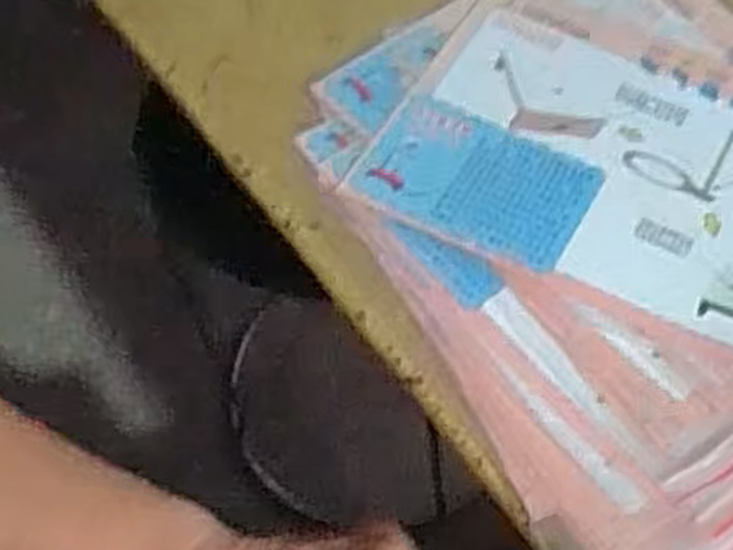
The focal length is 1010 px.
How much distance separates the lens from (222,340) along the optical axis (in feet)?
4.654

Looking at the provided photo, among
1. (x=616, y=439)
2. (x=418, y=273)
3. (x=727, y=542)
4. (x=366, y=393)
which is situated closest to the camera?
(x=727, y=542)

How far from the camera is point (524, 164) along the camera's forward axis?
1.357 ft

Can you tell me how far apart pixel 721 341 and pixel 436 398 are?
0.350 feet

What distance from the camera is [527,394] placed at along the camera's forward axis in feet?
1.172

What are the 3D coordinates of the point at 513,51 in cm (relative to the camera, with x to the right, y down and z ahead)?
(6.4, -9.8, 44.5)

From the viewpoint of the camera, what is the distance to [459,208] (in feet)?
1.325

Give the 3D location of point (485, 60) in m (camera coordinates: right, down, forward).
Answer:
(0.052, -0.093, 0.442)

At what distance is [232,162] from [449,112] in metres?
0.091

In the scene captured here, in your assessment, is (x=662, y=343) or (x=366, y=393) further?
(x=366, y=393)

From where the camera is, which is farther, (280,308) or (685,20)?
(280,308)

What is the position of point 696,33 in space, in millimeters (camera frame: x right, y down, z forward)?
(148, -110, 445)

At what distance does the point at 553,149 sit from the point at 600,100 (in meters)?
0.034

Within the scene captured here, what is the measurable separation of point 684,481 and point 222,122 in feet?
0.782

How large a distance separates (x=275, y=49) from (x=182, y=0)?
0.055m

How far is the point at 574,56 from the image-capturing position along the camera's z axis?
44.7 cm

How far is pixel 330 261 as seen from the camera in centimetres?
39.8

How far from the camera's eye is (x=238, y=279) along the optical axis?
1.427 metres

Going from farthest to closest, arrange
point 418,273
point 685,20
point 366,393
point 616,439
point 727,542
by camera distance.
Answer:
point 366,393, point 685,20, point 418,273, point 616,439, point 727,542

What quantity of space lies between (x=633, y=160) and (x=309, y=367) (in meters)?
0.989

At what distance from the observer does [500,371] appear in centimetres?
36.4

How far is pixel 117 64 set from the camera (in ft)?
5.740

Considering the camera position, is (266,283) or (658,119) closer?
(658,119)
